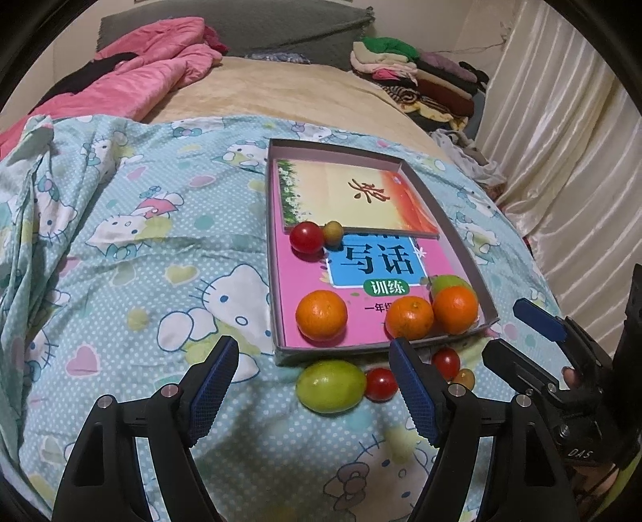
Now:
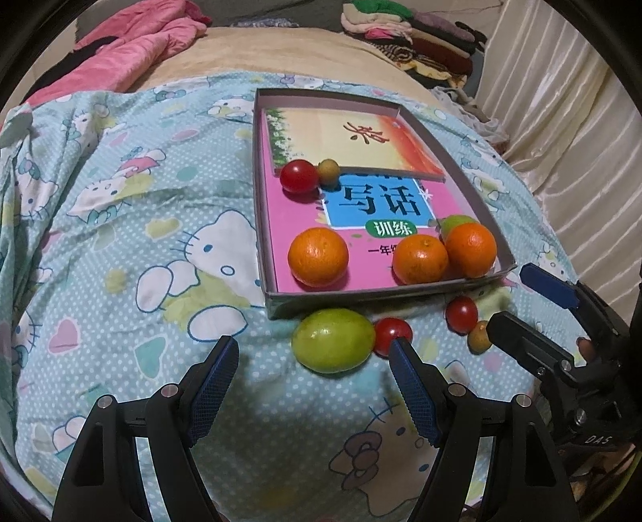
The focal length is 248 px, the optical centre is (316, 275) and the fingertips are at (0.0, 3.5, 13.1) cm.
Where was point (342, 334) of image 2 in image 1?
[338, 382]
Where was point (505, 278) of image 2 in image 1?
[489, 329]
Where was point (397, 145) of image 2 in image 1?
[397, 203]
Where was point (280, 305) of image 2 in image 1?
[288, 356]
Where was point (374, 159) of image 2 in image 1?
[375, 219]
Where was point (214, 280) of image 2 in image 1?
[230, 330]
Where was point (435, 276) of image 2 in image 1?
[421, 334]
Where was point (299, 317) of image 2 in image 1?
[303, 366]
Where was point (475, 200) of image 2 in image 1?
[465, 257]
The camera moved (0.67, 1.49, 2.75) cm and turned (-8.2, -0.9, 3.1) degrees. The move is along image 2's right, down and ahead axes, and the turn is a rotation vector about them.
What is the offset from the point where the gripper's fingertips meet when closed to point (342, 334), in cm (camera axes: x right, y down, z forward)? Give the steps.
Same point in image 1: (338, 382)
Lens distortion: small
Corrected for the turn = (338, 382) rotated by (8.2, 0.9, -3.1) degrees = (345, 341)
Parallax in y = 341 - 334 = 7 px, too small to triangulate
Depth by eye ≈ 13.2 cm
Right of the camera = (x - centre x) × depth / focal length = (342 - 316) × 13.2 / 248 = 1.4 cm
Down from the camera = (y - centre y) × depth / focal length = (334 - 275) × 13.2 / 248 = 3.1 cm
From the fingertips = (right, down, depth) - fingertips = (1.4, 3.1, 13.2) - (0.0, 3.5, 13.1) = (1.4, -0.4, 0.1) cm
Between the fingers? yes
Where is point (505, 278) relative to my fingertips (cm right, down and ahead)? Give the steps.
Same point in image 1: (489, 329)
Lens distortion: too large to triangulate
Depth by eye ≈ 20.3 cm
Right of the camera ≈ 19.8 cm
Down from the camera ≈ 0.4 cm
From the fingertips = (right, down, depth) - fingertips = (19.8, 0.4, 20.3) - (0.0, 3.5, 13.1) = (19.8, -3.1, 7.2) cm
Between the fingers? no
